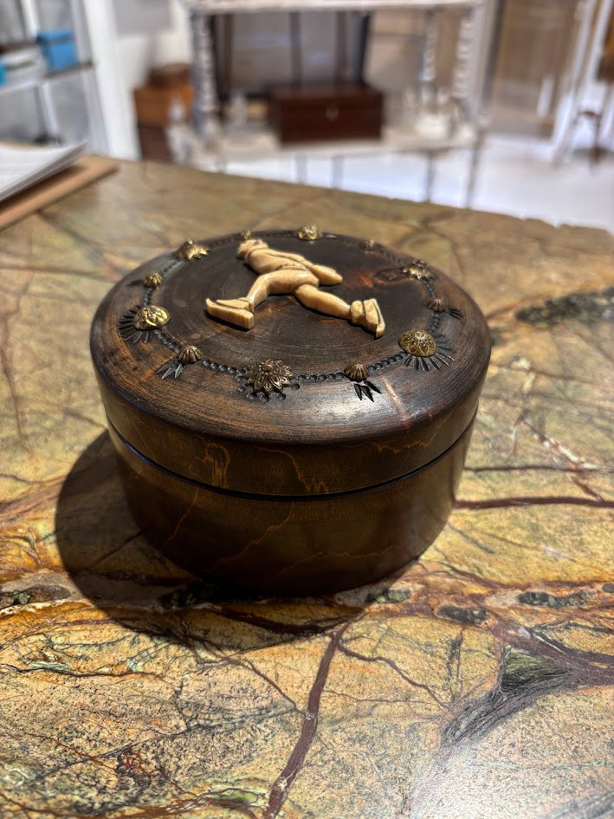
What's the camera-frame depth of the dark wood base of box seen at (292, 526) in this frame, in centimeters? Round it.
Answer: 31 cm
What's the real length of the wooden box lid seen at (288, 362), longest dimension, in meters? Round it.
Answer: 0.12 m
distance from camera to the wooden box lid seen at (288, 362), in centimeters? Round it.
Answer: 31 cm
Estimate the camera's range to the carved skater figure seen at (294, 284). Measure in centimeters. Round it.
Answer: 34 cm
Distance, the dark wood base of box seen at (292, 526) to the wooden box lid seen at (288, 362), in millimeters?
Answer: 50 mm
